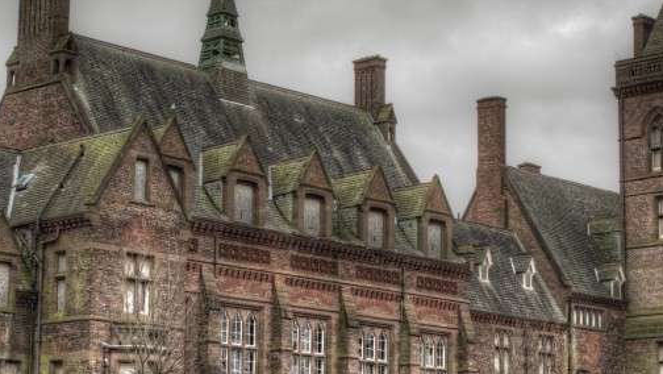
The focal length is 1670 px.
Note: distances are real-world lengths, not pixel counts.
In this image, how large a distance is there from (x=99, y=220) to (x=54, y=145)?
614 centimetres

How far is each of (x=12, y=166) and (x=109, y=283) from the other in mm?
8166

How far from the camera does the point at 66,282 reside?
5587cm

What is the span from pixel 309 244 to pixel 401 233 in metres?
6.71

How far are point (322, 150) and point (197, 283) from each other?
1424 cm

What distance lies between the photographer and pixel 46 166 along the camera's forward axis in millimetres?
59518

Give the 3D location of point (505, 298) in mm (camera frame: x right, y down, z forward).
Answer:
(7958, 5072, 77163)

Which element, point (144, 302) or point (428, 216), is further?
point (428, 216)

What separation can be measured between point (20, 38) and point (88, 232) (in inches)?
499

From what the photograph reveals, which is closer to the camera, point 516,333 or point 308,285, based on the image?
point 308,285

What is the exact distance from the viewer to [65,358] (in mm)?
55273

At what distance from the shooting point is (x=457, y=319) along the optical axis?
70.5m

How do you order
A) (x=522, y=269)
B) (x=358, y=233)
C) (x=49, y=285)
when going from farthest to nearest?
(x=522, y=269)
(x=358, y=233)
(x=49, y=285)

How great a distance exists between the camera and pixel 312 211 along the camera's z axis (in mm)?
64912

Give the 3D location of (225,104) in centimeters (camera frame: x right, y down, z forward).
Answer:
(-438, -340, 6918)

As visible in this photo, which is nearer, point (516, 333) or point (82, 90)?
point (82, 90)

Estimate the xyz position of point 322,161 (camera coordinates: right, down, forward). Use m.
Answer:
(-0.35, -1.05, 68.73)

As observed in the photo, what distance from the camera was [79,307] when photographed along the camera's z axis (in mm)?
55165

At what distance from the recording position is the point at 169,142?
2341 inches

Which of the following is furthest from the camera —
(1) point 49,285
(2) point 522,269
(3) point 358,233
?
(2) point 522,269

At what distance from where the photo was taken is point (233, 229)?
60729 millimetres

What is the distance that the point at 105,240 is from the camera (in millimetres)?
55519

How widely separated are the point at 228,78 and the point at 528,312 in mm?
18489
